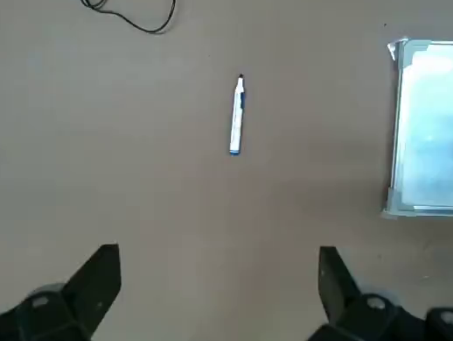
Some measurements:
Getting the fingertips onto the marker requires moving 0 mm to the right, 78 mm up and 433 mm forward.
